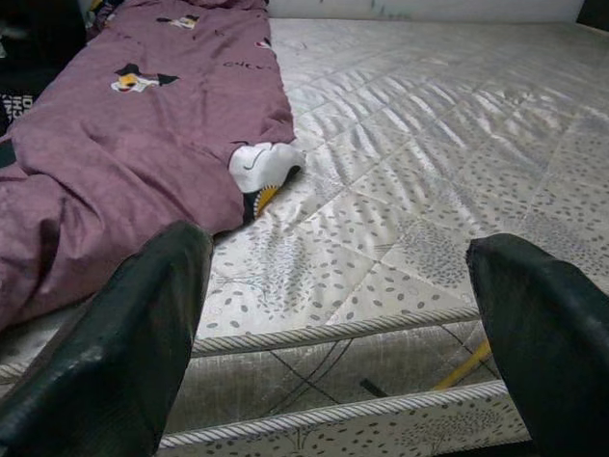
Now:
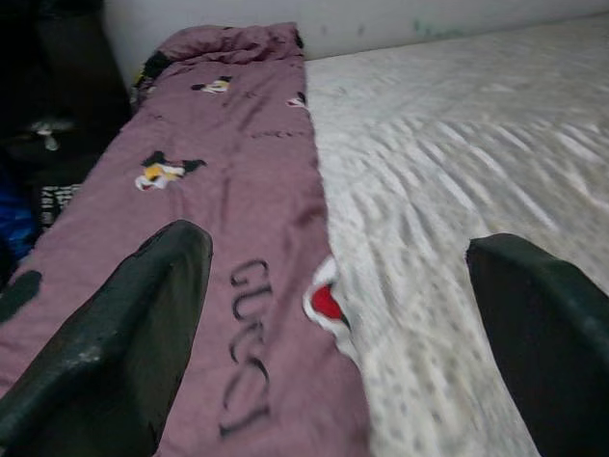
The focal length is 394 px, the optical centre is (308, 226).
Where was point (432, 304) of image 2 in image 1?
[374, 181]
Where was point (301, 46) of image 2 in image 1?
[266, 2]
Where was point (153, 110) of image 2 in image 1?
[121, 31]
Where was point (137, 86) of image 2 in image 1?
[95, 11]
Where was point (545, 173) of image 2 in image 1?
[463, 116]
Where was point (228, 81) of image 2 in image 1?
[195, 20]
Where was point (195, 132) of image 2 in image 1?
[167, 55]
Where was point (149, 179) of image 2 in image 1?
[125, 85]
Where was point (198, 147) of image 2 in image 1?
[172, 66]
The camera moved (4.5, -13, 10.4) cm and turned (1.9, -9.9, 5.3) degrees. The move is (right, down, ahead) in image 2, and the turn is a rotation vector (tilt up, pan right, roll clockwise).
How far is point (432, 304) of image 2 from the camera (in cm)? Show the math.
Same point in image 1: (374, 181)
Lens distortion: small
With the camera's turn undone = (374, 181) rotated by (-1.9, 9.9, -5.3) degrees = (442, 183)
Parallax in y = 183 − 304 = -121 px
Pixels from centre = 183 − 226 = -43 px
Depth = (focal length × move down − pixels from centre × move ahead) ÷ parallax = (394 × (-13) − (-43) × 10.4) ÷ (-121) = (-5122 − (-447.2)) ÷ (-121) = -4674.8 ÷ (-121) = 38.6 cm
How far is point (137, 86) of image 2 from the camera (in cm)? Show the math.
Same point in image 1: (95, 11)
Lens distortion: small
With the camera's turn undone = (95, 11) rotated by (-1.9, 9.9, -5.3) degrees = (163, 59)
Parallax in y = 59 − 86 = -27 px
Pixels from centre = 59 − 226 = -167 px
Depth = (focal length × move down − pixels from centre × move ahead) ÷ parallax = (394 × (-13) − (-167) × 10.4) ÷ (-27) = (-5122 − (-1736.8)) ÷ (-27) = -3385.2 ÷ (-27) = 125.4 cm
